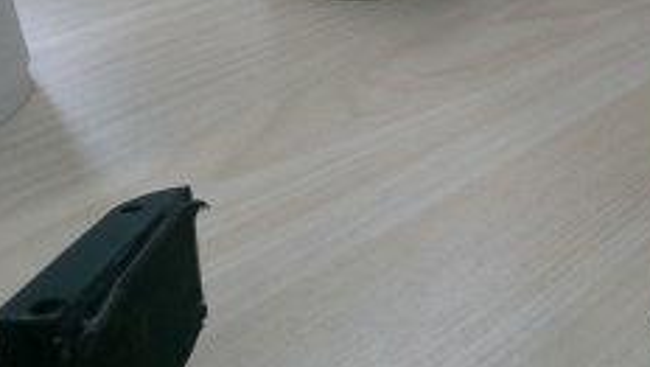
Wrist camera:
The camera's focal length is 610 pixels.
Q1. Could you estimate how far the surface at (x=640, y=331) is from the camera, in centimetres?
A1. 16 cm

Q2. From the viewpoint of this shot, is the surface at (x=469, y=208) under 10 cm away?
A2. nope

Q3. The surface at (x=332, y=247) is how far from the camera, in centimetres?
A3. 19 cm

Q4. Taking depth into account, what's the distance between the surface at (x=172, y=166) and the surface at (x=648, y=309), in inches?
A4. 6 in

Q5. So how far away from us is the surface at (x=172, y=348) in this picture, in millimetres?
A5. 90 mm

